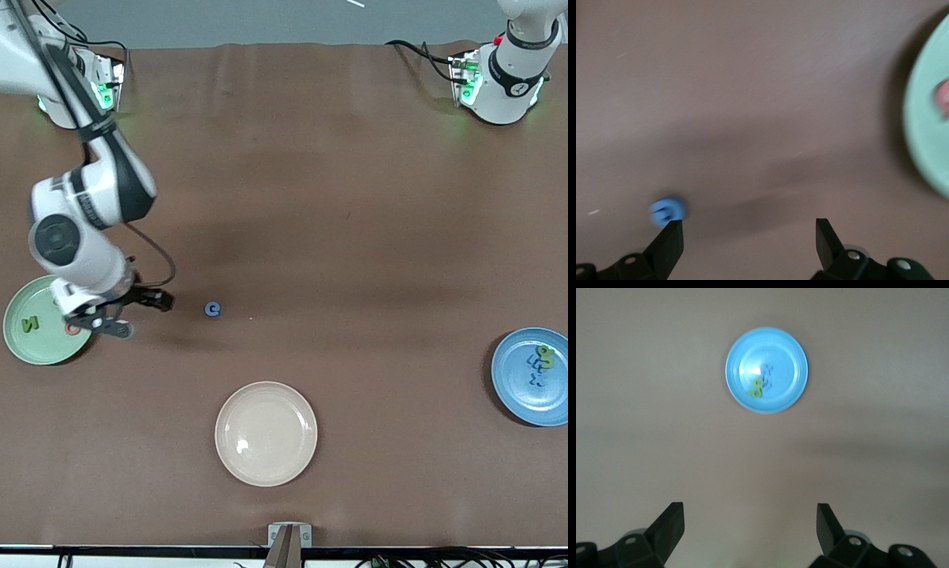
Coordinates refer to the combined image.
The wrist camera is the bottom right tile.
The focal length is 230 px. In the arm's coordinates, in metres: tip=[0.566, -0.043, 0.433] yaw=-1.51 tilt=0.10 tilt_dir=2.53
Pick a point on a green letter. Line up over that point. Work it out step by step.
Green letter: pixel (757, 389)
Going straight down, the gripper lands at: (770, 426)
Error right in the picture ≈ -0.032 m
Error up in the picture ≈ 0.098 m
Picture right, in the arm's axes = (cos(yaw), sin(yaw)) = (cos(-1.51), sin(-1.51)) = (0.061, -0.998)
Picture up, in the arm's axes = (-sin(yaw), cos(yaw)) = (0.998, 0.061)
Move = error right * picture right + error up * picture up = -0.032 * (0.061, -0.998) + 0.098 * (0.998, 0.061) = (0.096, 0.038) m
Goal = tip + move = (0.566, -0.043) + (0.096, 0.038) = (0.662, -0.005) m
Distance to move = sqrt(0.096^2 + 0.038^2) = 0.103 m
Lined up already (within 0.02 m)? 0.103 >= 0.02, so no
